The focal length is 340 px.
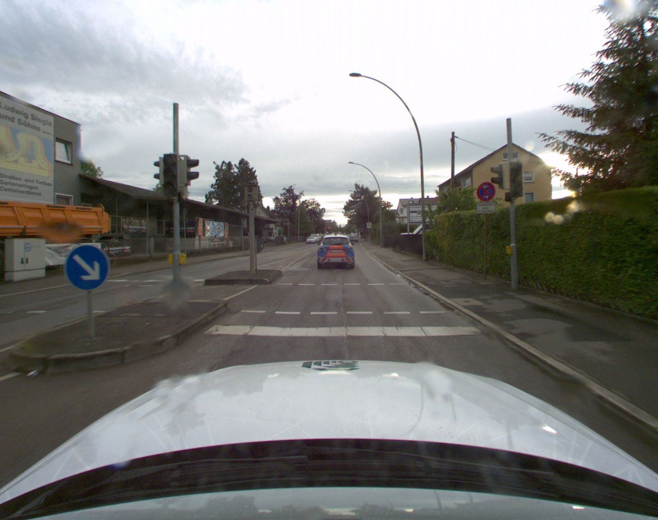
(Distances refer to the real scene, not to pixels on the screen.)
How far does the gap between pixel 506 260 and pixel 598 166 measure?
12.3ft

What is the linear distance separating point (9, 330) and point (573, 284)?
1028 cm

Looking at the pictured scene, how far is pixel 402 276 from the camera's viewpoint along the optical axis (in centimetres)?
1270

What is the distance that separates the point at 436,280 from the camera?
10867 mm

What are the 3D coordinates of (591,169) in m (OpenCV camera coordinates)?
(7.41, -2.53, 9.61)

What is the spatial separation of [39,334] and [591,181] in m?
13.2

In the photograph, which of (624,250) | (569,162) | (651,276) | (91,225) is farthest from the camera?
(91,225)

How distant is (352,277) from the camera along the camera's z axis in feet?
41.4

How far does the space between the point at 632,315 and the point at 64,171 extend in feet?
82.3

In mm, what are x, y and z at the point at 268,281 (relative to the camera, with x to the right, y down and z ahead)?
(-1908, 644, 10713)

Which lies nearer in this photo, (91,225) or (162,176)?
(162,176)

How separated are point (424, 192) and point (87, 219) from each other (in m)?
16.3

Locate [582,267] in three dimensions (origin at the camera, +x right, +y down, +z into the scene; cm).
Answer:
(475, 12, 652)

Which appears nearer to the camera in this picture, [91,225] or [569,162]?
[569,162]

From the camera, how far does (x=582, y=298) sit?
6674 mm

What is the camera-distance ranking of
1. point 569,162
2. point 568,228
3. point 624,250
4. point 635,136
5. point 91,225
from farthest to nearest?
point 91,225 → point 569,162 → point 635,136 → point 568,228 → point 624,250

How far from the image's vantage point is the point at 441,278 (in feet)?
36.8

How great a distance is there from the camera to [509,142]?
8.34m

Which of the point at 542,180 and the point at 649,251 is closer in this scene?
the point at 649,251

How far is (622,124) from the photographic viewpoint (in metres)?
8.81

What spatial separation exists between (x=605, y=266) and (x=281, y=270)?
11.6m

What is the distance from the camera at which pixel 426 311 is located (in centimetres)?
679

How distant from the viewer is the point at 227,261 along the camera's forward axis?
22622mm
